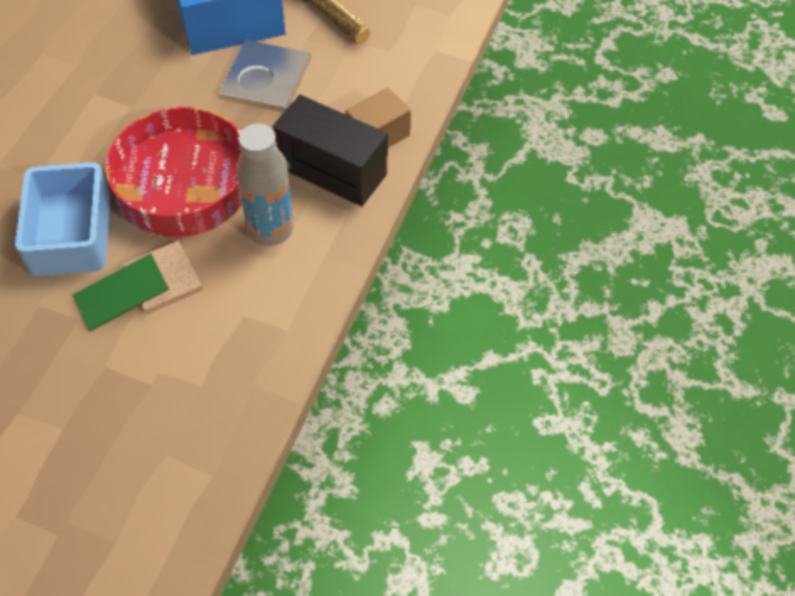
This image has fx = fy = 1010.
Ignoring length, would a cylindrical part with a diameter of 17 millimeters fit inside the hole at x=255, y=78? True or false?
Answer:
true
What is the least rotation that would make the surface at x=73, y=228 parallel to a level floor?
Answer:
0°
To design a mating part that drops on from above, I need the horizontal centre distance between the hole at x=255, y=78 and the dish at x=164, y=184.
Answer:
146 millimeters
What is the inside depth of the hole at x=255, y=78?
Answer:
4 millimeters
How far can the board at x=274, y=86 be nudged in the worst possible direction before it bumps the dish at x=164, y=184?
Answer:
48 millimeters
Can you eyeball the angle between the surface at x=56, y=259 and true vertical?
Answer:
0°
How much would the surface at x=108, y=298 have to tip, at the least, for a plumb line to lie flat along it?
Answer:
81°
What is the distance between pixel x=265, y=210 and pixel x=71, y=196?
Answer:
210 millimeters
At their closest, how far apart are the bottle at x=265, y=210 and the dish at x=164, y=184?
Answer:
14 millimeters
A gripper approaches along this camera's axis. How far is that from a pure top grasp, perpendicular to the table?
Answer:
32°
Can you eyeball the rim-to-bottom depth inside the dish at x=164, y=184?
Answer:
29 millimeters
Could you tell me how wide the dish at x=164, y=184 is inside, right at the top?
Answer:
129 millimeters
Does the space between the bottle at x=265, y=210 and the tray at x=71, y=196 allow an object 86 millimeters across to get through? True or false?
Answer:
true
